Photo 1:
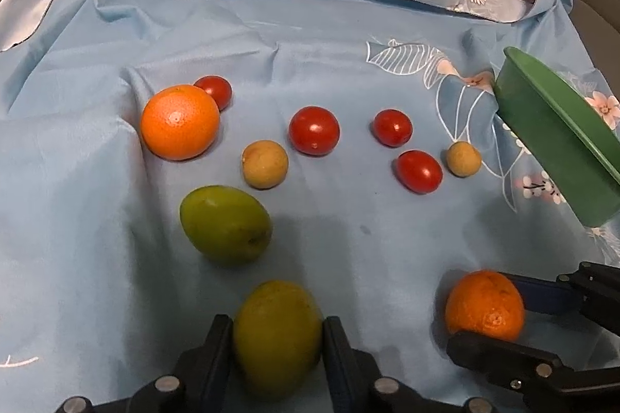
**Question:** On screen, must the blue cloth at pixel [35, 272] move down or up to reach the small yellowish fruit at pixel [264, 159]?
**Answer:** up

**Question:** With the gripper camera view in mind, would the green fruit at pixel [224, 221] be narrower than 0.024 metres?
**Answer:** no

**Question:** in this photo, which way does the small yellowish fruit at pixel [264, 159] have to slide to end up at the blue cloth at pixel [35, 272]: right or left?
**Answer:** left

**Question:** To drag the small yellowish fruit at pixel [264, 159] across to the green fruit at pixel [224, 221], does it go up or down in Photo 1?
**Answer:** down

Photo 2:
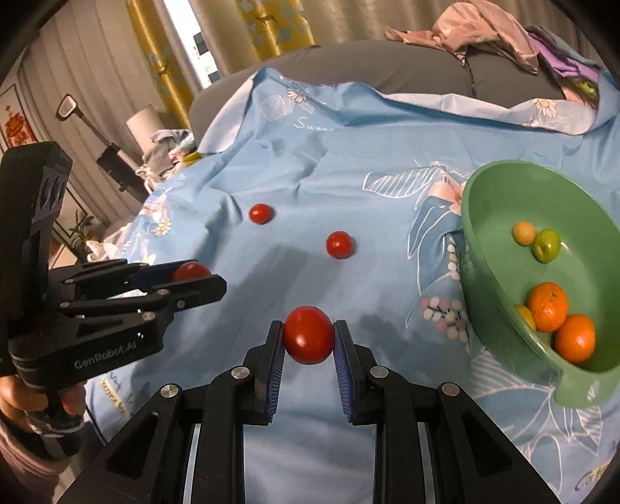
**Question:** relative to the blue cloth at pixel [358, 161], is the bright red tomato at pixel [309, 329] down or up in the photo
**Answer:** down

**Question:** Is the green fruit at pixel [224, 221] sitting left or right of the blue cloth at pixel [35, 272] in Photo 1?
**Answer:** right

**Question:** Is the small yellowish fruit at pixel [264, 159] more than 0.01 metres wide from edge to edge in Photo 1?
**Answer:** yes

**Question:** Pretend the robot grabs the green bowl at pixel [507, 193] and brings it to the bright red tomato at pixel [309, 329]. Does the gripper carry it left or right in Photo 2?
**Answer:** left

